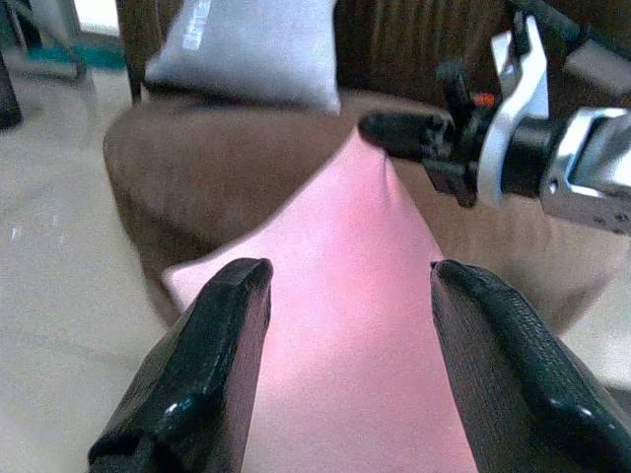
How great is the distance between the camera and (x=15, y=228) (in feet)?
2.974

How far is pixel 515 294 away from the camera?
74mm

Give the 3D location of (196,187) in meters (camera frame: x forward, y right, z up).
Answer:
(0.471, -0.144, 0.058)

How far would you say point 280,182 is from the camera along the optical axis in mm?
457

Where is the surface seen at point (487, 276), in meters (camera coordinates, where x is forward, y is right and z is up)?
(0.085, 0.035, -0.008)

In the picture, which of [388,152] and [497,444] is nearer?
[497,444]

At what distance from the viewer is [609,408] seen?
0.057 m

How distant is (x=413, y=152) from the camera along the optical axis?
0.281 m

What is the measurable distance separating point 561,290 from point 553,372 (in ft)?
1.432

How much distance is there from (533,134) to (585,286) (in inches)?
11.85

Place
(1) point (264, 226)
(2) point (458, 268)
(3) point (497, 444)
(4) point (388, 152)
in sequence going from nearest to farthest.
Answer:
(3) point (497, 444) < (2) point (458, 268) < (4) point (388, 152) < (1) point (264, 226)

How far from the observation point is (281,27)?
22.25 inches

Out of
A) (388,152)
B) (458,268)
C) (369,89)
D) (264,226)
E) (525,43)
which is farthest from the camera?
(369,89)

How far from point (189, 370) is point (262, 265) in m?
0.038

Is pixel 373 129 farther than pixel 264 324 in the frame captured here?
Yes

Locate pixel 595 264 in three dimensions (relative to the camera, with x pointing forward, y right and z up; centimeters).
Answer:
(45.6, 31.3, -3.1)

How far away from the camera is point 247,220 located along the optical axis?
0.434 m

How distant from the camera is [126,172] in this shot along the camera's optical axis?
53.0 cm

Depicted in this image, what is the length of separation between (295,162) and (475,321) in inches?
16.78

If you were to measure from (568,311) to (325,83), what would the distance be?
440 mm

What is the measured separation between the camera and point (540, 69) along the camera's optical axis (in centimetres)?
23.1

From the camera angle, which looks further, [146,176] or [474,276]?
[146,176]

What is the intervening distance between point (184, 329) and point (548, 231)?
0.479 m
